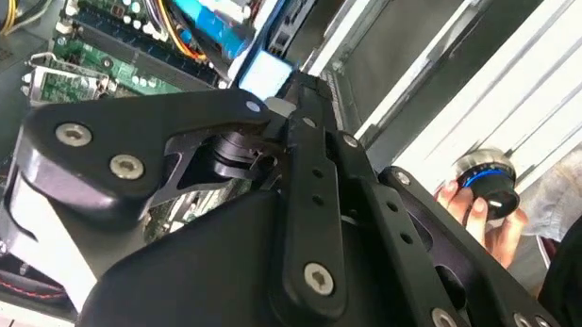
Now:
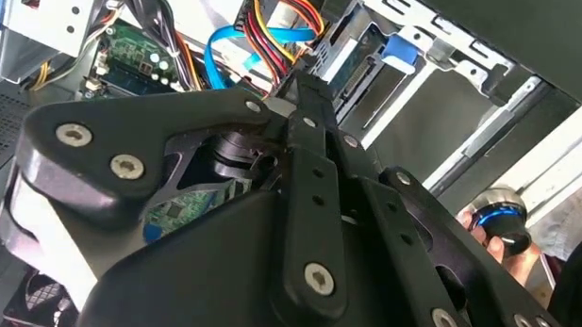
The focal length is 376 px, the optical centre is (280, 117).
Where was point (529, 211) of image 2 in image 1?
[519, 176]
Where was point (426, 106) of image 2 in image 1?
[401, 39]
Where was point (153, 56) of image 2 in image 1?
out of view
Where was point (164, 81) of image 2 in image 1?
[137, 25]
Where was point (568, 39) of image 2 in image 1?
out of view
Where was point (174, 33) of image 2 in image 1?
out of view
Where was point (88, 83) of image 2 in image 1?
[58, 25]
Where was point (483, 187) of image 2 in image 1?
[450, 95]
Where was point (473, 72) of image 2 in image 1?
out of view
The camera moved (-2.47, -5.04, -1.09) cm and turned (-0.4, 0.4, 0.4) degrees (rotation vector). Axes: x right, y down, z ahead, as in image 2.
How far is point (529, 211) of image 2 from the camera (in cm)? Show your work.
In image 1: (519, 176)
Lens distortion: small
Corrected for the turn = (519, 176) rotated by (0.4, -0.4, -0.4) degrees = (515, 171)
Disparity in y = 171 - 211 = -40 px
Pixels from centre = 171 - 117 = 54 px
Depth = (focal length * move down - pixels from centre * move ahead) / disparity = (376 * (-5.04) - 54 * (-1.09)) / (-40) = (-1895.04 - (-58.86)) / (-40) = -1836.18 / (-40) = 45.9 cm
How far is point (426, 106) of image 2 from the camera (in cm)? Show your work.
In image 1: (401, 39)
Lens distortion: small
Corrected for the turn = (401, 39) rotated by (0.4, -0.4, -0.4) degrees = (398, 36)
Disparity in y = 36 - 106 = -70 px
Pixels from centre = 36 - 117 = -81 px
Depth = (focal length * move down - pixels from centre * move ahead) / disparity = (376 * (-5.04) - (-81) * (-1.09)) / (-70) = (-1895.04 - 88.29) / (-70) = -1983.33 / (-70) = 28.3 cm
